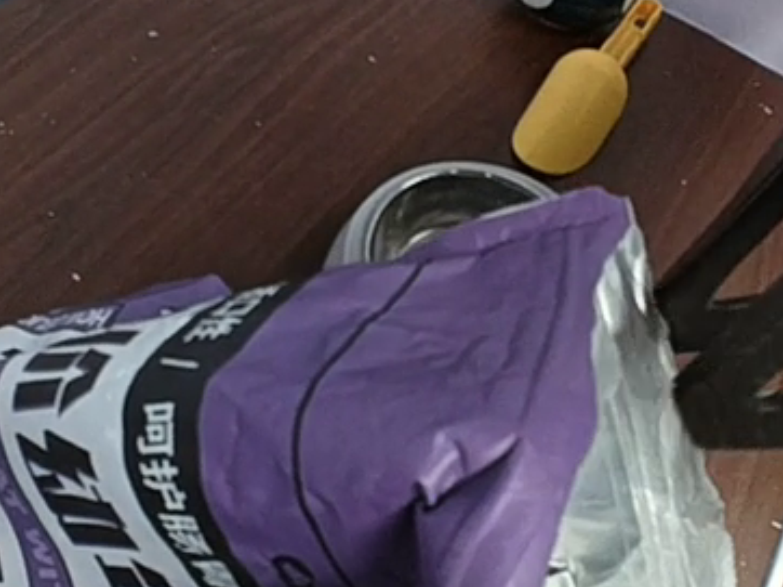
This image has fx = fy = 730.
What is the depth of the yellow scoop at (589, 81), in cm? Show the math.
Real span: about 5.7 cm
Edge pixels: (558, 61), (624, 105)
Span in pixels = sqrt((624 - 558)^2 + (105 - 61)^2) = 79 px
Distance = focal length * real span / span in pixels = 730 * 5.7 / 79 = 52.7 cm
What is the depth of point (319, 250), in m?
0.419
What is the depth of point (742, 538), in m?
0.352
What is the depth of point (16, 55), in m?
0.481
